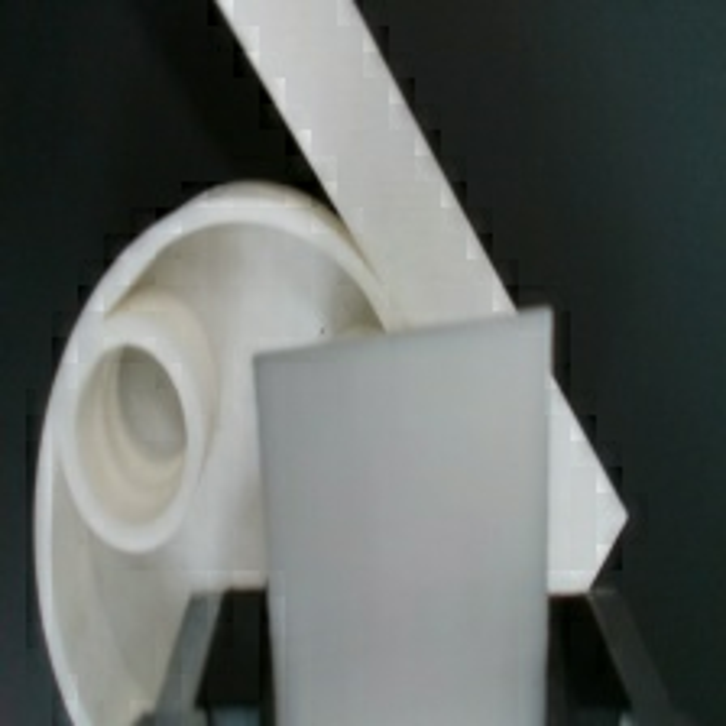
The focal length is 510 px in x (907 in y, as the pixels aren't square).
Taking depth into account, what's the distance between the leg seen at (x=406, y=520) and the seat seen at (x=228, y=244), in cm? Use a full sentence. The 3D distance between the leg seen at (x=406, y=520) and the seat seen at (x=228, y=244) comes to 6.6 centimeters.
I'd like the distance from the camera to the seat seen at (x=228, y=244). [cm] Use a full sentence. Along the camera's viewing axis, the seat seen at (x=228, y=244) is 13.7 centimeters out.
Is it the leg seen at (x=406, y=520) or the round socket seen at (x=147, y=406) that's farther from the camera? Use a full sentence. Depth comparison of the leg seen at (x=406, y=520) and the round socket seen at (x=147, y=406): the farther is the round socket.
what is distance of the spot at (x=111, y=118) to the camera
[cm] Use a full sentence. Measured from the camera, the spot at (x=111, y=118) is 13.6 centimeters away.
